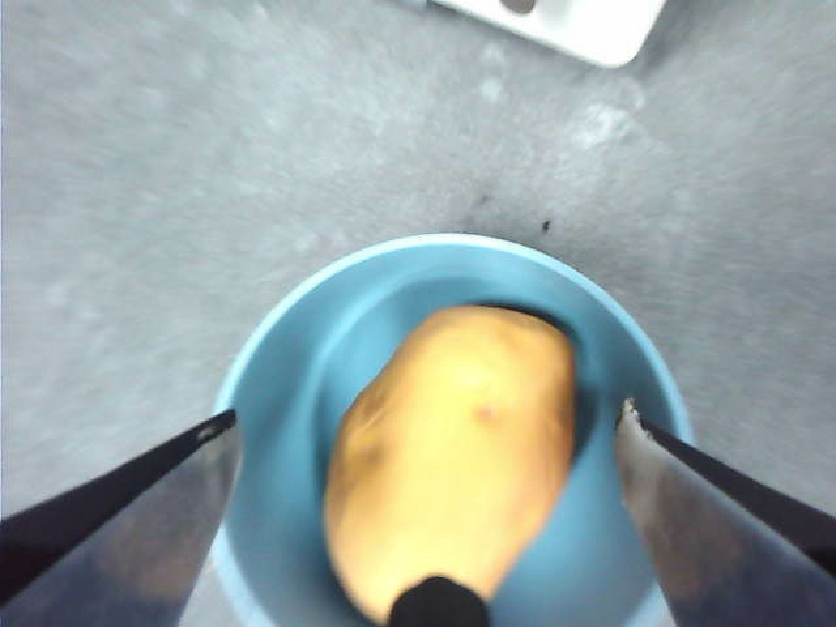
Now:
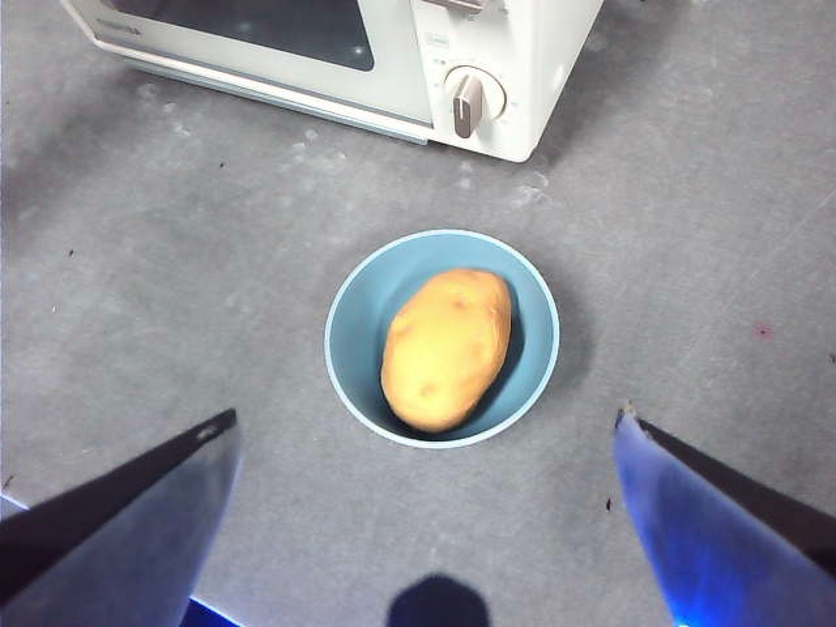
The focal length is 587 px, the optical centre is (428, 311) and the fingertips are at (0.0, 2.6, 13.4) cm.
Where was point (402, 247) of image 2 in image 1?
[370, 258]
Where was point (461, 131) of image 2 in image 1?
[514, 3]
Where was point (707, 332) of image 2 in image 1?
out of view
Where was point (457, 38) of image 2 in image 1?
out of view
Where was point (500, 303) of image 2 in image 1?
[564, 399]
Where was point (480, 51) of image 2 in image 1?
out of view
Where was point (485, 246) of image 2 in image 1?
[530, 268]
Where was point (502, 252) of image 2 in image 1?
[561, 280]
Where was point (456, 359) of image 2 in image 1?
[479, 535]
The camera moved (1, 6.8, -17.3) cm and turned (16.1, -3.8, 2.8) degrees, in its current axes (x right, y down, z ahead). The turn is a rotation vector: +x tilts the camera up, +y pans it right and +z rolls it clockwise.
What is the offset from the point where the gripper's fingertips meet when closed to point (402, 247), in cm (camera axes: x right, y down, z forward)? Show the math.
Same point in image 1: (370, 258)
Lens distortion: small
Corrected for the turn = (370, 258) rotated by (-16.1, 3.8, -2.8) degrees = (410, 426)
Disparity in y = 426 - 247 = 179 px
Pixels from centre = 426 - 311 = 115 px
Depth = (focal length × move down - pixels from centre × move ahead) / disparity = (587 × 6.8 - 115 × (-17.3)) / 179 = (3991.6 - (-1989.5)) / 179 = 5981.1 / 179 = 33.4 cm
Right of the camera = (x - centre x) × depth / focal length = (402 - 428) × 33.4 / 587 = -1.5 cm
Down from the camera = (y - centre y) × depth / focal length = (247 - 311) × 33.4 / 587 = -3.6 cm
From the fingertips = (right, down, depth) - fingertips = (-1.5, -3.6, 33.4) - (0.0, 2.6, 13.4) = (-1.5, -6.2, 20.0) cm
Between the fingers? no
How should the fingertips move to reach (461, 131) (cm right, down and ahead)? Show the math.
Same point in image 1: (514, 3)
Lens distortion: small
Corrected for the turn = (514, 3) rotated by (-16.1, 3.8, -2.8) degrees = (534, 184)
Disparity in x = 534 - 461 = 73 px
Pixels from centre = 534 - 428 = 106 px
Depth = (focal length × move right - pixels from centre × move ahead) / disparity = (587 × 1 - 106 × (-17.3)) / 73 = (587 - (-1833.8)) / 73 = 2420.8 / 73 = 33.2 cm
Right of the camera = (x - centre x) × depth / focal length = (461 - 428) × 33.2 / 587 = 1.9 cm
Down from the camera = (y - centre y) × depth / focal length = (131 - 311) × 33.2 / 587 = -10.2 cm
From the fingertips = (right, down, depth) - fingertips = (1.9, -10.2, 33.2) - (0.0, 2.6, 13.4) = (1.9, -12.8, 19.8) cm
Between the fingers? no
